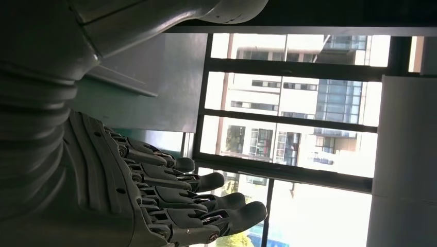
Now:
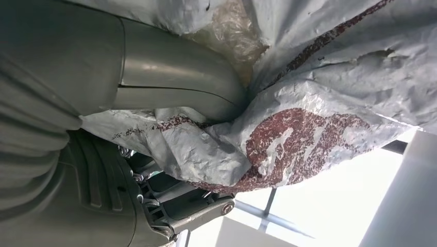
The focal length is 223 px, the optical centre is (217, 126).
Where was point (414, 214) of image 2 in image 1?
out of view
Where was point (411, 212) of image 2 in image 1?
out of view
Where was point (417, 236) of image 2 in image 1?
out of view
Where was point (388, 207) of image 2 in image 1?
out of view
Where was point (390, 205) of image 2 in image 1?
out of view
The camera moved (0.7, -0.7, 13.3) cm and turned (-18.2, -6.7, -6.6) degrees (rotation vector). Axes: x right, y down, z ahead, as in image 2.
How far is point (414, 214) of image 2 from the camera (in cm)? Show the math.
Same point in image 1: out of view, so can't triangulate
Estimated depth: about 172.0 cm
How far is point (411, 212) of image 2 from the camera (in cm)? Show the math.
Same point in image 1: out of view, so can't triangulate
Estimated depth: about 172.8 cm
